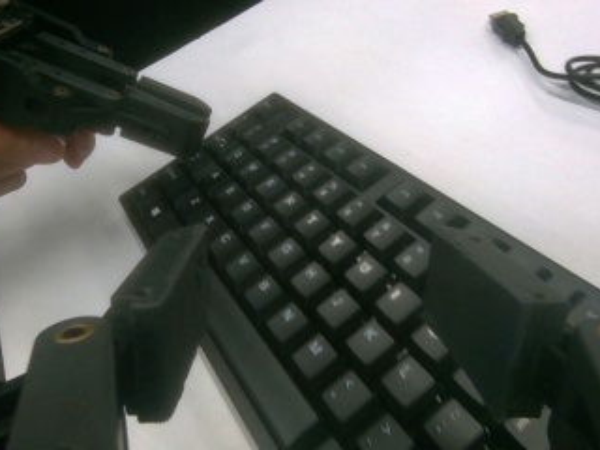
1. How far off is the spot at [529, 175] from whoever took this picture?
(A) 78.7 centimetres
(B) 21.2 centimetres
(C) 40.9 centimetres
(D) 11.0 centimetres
B
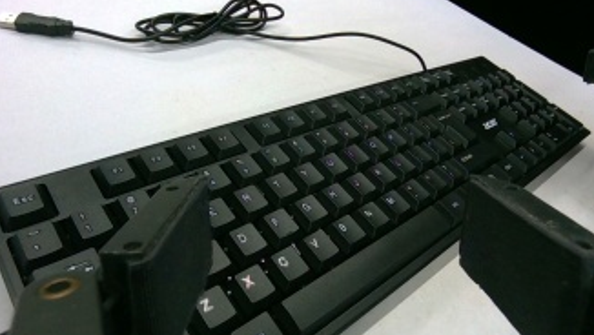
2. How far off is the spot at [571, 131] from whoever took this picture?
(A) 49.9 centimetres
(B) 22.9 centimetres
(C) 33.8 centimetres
C
